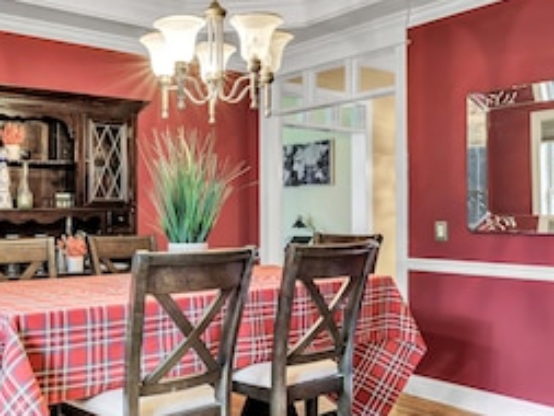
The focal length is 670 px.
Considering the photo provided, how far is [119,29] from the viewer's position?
15.0 ft

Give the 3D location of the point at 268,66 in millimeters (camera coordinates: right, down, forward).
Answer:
(-49, -574, 2754)

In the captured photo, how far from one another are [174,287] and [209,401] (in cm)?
46

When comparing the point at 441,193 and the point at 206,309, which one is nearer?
the point at 206,309

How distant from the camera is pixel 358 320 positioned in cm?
262

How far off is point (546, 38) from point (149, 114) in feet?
8.70

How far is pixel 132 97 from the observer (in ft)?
16.0

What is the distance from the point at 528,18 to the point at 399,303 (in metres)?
1.91

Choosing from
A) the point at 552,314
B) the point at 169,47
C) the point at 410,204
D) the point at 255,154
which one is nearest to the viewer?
the point at 169,47

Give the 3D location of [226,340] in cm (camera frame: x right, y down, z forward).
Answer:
(-16, 41, 207)

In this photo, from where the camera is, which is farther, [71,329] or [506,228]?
[506,228]

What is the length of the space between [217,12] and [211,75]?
0.25 meters

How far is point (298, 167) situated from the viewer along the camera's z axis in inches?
265

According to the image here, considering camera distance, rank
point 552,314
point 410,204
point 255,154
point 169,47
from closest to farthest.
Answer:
point 169,47 < point 552,314 < point 410,204 < point 255,154

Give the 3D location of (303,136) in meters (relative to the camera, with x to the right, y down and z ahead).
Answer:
(0.22, -0.70, 6.70)

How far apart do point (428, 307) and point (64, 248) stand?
230cm

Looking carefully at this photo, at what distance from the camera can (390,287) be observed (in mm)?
2959

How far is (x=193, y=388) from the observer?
2.12 metres

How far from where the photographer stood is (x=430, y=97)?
4379 millimetres

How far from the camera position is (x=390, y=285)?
2957 millimetres

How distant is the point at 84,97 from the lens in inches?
163

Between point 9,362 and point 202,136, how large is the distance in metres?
3.58
